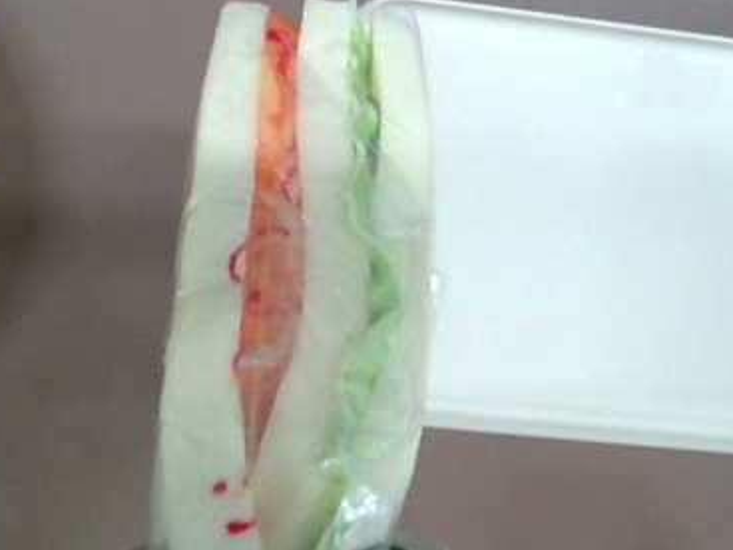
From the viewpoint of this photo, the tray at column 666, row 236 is 19.0 inches away.
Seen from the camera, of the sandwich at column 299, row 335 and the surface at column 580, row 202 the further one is the surface at column 580, row 202.
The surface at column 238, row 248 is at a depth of 4.5 inches.
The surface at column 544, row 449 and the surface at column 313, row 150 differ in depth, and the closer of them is the surface at column 313, row 150.
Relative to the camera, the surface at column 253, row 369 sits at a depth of 4.3 inches.
